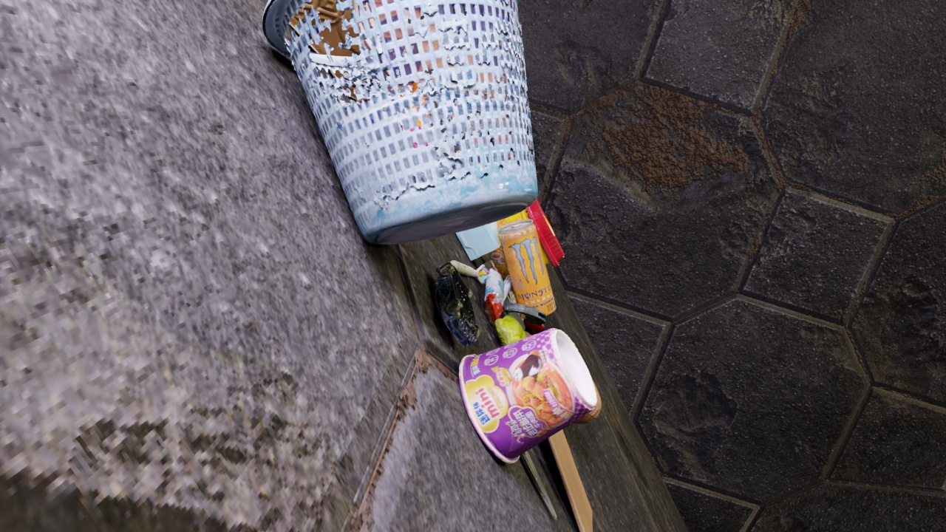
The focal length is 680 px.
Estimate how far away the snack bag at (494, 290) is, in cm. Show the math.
Edges: (492, 266), (494, 322)
True size ≈ 7.8 cm
Apparent size = sqrt((494 - 492)^2 + (322 - 266)^2) = 56 px
Depth = focal length * true size / apparent size = 680 * 7.8 / 56 = 94.7 cm
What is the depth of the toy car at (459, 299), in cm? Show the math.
Edges: (444, 263), (465, 346)
True size ≈ 8.8 cm
Apparent size = sqrt((465 - 444)^2 + (346 - 263)^2) = 86 px
Depth = focal length * true size / apparent size = 680 * 8.8 / 86 = 69.6 cm
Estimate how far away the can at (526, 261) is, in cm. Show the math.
Edges: (519, 220), (546, 314)
True size ≈ 14.9 cm
Apparent size = sqrt((546 - 519)^2 + (314 - 220)^2) = 98 px
Depth = focal length * true size / apparent size = 680 * 14.9 / 98 = 103.4 cm
